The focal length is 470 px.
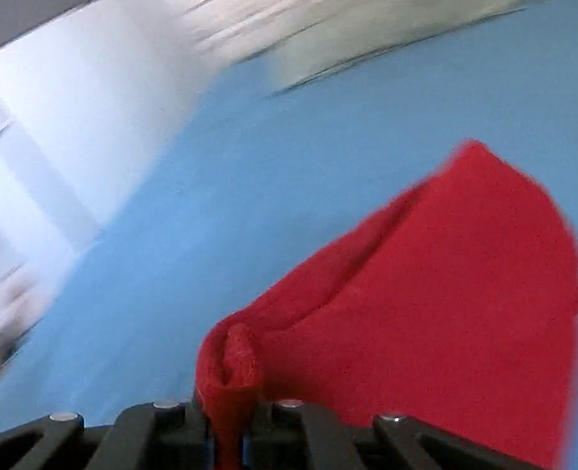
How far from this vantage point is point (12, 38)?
3.329 ft

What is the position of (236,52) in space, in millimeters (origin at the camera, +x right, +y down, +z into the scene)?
(-148, -577, 1400)

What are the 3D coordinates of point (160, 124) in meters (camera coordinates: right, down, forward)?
(-0.398, -0.360, 1.441)

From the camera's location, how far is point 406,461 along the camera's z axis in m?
0.073

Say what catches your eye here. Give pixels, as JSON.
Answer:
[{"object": "red garment", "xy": [436, 312]}, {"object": "blue sheet", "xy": [279, 166]}]

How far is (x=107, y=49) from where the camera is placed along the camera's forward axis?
133.9cm

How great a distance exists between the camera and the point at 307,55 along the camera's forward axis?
1034mm

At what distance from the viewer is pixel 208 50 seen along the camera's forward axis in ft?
4.693

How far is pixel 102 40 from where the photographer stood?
4.361 feet

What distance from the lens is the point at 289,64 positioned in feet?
3.481

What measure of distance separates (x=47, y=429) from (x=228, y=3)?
146.4 centimetres

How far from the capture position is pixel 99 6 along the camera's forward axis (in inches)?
53.61

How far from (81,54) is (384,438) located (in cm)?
144.1
